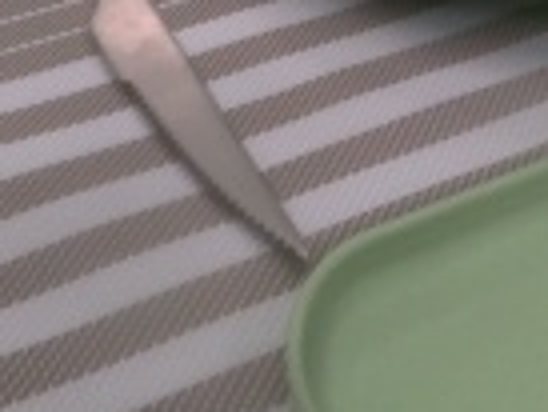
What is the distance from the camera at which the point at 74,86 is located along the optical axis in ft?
0.75

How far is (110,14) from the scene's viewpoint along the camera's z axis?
24.3cm

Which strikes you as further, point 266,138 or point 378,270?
point 266,138

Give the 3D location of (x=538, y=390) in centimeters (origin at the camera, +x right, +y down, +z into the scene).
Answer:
(5.3, 3.7, 18.6)

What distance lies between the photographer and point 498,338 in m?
0.19

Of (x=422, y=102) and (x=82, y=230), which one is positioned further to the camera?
(x=422, y=102)

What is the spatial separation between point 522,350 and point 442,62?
0.300 ft

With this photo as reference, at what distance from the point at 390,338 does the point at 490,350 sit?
21 mm

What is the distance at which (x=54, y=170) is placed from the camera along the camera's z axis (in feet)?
0.69

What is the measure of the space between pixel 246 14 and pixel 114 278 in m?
0.10

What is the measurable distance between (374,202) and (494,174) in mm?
33

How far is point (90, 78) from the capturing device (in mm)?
233

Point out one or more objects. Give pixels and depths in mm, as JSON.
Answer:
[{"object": "knife", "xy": [146, 38], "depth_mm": 239}]

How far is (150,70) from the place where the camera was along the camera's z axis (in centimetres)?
23.2

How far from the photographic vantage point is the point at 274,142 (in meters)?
0.23

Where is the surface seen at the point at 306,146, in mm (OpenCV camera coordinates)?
(7, -16, 225)

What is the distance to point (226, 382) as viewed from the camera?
0.18m
